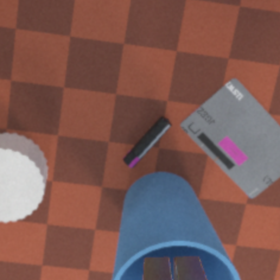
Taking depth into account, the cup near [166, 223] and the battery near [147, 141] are 0.08 metres apart.
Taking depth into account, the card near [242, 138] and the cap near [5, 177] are 0.18 metres apart.
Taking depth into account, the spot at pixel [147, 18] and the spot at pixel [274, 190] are 0.17 metres apart.
